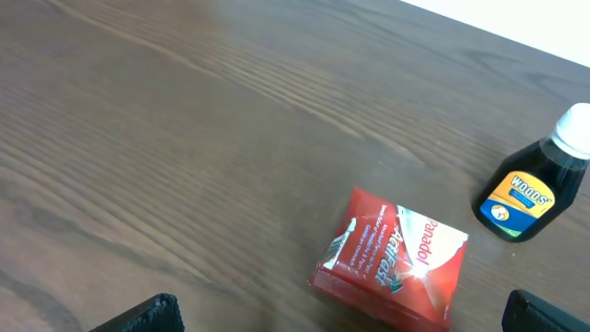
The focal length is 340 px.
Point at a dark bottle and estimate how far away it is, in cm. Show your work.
Pixel: (528, 193)
Edges: (526, 148), (574, 196)
Apparent size = √((574 − 526)² + (196 − 148)²) = 68 px
True size ≈ 4.5 cm
Distance = focal length × true size / apparent size = 340 × 4.5 / 68 = 22.5 cm
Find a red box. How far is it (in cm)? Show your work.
Pixel: (388, 267)
Edges: (335, 236), (453, 291)
Apparent size = √((453 − 335)² + (291 − 236)²) = 130 px
True size ≈ 7.8 cm
Distance = focal length × true size / apparent size = 340 × 7.8 / 130 = 20.4 cm
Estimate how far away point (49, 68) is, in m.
0.316
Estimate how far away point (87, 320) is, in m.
0.190
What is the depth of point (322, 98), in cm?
35.1
